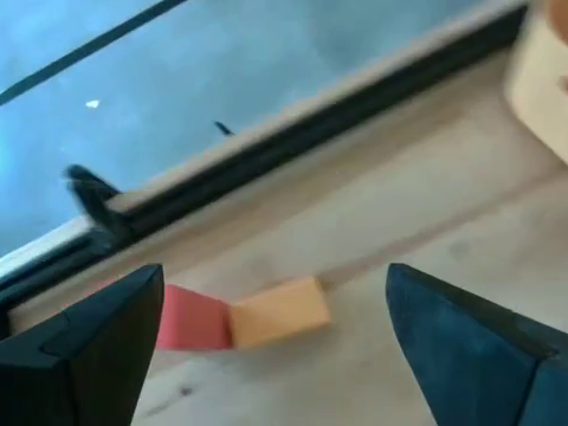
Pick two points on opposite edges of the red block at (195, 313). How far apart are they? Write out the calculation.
Physical size ≈ 2.9 cm
Endpoints: (195, 291), (195, 349)
Apparent size = 349 − 291 = 58 px
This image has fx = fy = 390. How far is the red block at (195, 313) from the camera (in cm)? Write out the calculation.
Distance = focal length × physical size ÷ apparent size = 390 × 2.9 ÷ 58 = 19.5 cm
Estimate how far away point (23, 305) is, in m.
0.30
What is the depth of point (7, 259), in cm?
30.9
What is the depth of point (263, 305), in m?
0.24
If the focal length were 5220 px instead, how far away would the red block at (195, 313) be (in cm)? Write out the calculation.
Distance = focal length × physical size ÷ apparent size = 5220 × 2.9 ÷ 58 = 261.0 cm
